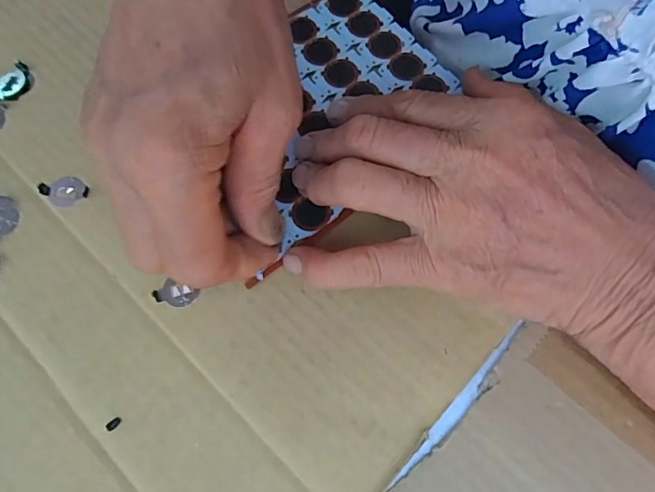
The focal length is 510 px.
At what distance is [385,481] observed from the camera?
20.0cm

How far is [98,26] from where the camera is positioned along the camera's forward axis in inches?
11.31

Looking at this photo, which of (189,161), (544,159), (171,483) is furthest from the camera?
(171,483)

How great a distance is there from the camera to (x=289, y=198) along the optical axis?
24.1cm

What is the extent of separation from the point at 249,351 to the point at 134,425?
5.3 cm

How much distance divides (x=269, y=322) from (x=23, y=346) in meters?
0.106

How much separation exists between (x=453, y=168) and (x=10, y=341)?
20.1 cm

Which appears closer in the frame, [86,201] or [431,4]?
[86,201]

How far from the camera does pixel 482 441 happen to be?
0.669ft

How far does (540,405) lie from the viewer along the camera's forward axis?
0.678ft

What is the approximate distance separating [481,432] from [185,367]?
0.413 ft

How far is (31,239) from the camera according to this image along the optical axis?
244mm

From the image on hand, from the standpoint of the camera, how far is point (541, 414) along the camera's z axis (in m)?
0.205

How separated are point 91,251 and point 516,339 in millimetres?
195

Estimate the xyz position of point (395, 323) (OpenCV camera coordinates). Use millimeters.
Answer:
(30, 33, 219)

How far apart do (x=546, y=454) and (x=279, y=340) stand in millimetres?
117

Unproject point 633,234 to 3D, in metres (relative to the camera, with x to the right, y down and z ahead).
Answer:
(0.112, -0.004, 0.179)

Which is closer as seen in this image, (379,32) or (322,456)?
(322,456)

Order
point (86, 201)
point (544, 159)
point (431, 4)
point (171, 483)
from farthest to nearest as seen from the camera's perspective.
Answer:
point (431, 4) > point (86, 201) > point (171, 483) > point (544, 159)

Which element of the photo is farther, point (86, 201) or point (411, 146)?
point (86, 201)

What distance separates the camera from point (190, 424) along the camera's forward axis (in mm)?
213

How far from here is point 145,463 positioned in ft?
0.686

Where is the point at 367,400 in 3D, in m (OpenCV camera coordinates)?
(0.017, 0.063, 0.211)
